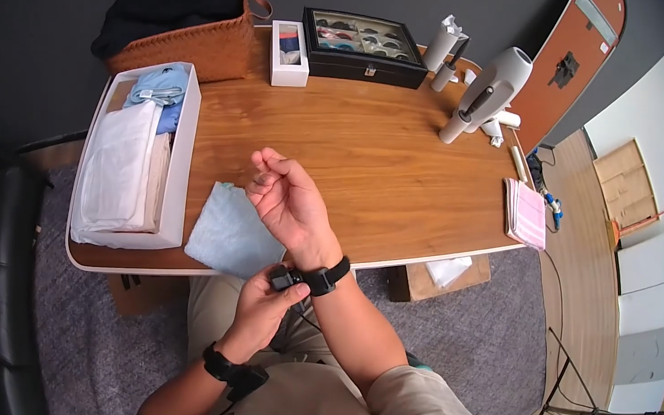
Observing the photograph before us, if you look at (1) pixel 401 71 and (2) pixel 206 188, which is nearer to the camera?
(2) pixel 206 188

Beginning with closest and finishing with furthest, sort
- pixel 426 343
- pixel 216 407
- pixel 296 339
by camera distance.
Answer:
pixel 216 407
pixel 296 339
pixel 426 343

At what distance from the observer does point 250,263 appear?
48.0 cm

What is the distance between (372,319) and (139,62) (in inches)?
27.68

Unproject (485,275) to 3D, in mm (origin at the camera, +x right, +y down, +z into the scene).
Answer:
(797, 336, 1235)

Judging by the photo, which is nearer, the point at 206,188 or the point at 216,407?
the point at 216,407

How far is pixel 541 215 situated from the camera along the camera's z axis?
2.301 ft

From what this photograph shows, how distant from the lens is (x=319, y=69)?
642mm

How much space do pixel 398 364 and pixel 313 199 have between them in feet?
0.900

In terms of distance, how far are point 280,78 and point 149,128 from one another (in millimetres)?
346

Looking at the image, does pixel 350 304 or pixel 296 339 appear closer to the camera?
pixel 350 304

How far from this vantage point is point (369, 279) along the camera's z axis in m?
1.302

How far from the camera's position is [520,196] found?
0.698 m

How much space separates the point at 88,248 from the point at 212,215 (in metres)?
0.304

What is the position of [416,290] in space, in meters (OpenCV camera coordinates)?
(0.366, 0.349, 1.112)

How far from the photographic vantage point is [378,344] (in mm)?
357

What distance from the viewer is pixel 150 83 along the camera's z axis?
43.8 cm

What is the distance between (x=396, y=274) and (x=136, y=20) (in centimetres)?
134.9

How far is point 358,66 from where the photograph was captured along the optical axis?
66.7cm

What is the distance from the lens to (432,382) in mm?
344

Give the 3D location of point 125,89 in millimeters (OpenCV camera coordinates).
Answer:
(-449, -271, 449)

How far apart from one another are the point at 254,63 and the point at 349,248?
548 millimetres

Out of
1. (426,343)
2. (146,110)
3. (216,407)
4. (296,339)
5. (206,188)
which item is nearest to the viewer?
(216,407)
